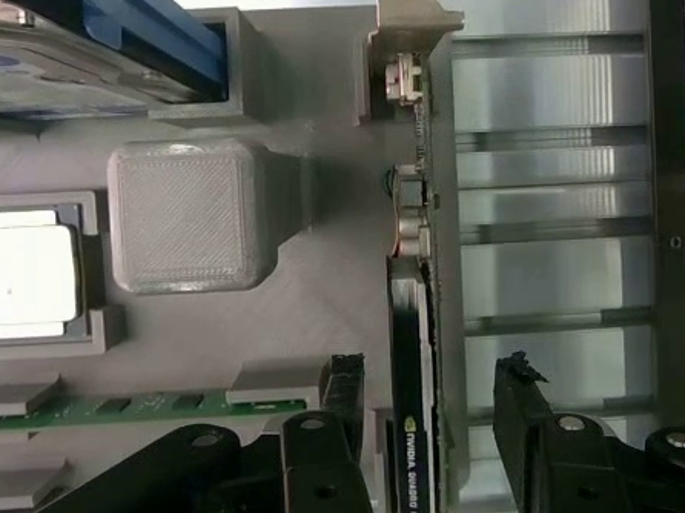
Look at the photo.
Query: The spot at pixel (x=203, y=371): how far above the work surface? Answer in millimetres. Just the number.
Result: 0
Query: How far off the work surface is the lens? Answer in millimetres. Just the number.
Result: 254
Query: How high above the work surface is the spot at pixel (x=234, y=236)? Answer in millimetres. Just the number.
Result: 143
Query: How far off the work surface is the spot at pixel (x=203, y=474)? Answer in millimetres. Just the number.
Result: 163
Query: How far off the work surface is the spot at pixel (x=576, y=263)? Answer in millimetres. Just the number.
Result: 0
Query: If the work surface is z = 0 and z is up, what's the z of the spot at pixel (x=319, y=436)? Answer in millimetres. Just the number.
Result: 158
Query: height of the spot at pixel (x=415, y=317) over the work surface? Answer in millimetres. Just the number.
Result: 78
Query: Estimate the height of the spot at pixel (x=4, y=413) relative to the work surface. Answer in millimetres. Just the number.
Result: 23
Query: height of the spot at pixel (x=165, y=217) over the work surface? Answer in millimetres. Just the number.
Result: 143
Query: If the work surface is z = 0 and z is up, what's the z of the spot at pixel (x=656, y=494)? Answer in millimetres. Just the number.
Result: 167
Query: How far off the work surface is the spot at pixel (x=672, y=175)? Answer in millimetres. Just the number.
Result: 18
